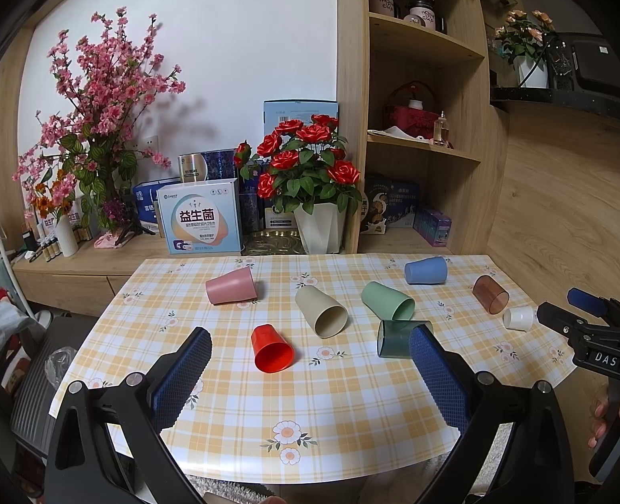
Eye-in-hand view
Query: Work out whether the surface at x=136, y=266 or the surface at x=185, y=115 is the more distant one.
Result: surface at x=185, y=115
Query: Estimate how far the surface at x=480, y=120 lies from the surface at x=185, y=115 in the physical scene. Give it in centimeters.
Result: 110.5
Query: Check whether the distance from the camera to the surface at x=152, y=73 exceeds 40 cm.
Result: yes
